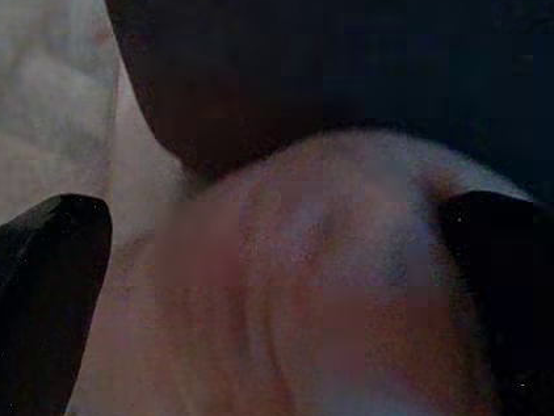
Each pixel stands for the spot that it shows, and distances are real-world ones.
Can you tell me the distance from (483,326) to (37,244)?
0.227ft

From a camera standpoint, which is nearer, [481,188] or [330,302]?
[330,302]

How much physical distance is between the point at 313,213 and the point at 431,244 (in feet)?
0.070

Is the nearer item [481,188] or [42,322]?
[42,322]

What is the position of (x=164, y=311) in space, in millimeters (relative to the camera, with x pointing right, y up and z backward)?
(-27, -25, -126)

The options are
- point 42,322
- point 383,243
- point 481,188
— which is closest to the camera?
point 42,322

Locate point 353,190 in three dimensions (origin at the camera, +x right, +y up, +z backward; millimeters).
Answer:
(14, 3, -101)

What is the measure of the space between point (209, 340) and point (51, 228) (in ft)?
0.154

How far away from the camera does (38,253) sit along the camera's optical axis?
0.071m

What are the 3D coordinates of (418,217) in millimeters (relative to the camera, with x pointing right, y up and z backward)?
(25, -2, -99)

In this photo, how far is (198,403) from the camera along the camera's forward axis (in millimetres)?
118

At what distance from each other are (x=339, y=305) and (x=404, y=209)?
0.079ft

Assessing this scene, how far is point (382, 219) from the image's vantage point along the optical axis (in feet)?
0.316

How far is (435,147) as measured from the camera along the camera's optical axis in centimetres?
12.2

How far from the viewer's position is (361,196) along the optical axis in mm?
100

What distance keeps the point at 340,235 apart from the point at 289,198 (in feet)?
0.046

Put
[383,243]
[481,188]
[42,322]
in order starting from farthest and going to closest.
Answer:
[481,188] > [383,243] > [42,322]

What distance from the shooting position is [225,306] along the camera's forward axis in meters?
0.107

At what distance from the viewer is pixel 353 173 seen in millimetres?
105

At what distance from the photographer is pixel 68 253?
80mm

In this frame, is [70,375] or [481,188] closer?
[70,375]

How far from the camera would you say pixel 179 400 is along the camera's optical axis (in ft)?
0.409

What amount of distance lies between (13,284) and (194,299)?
0.179 ft
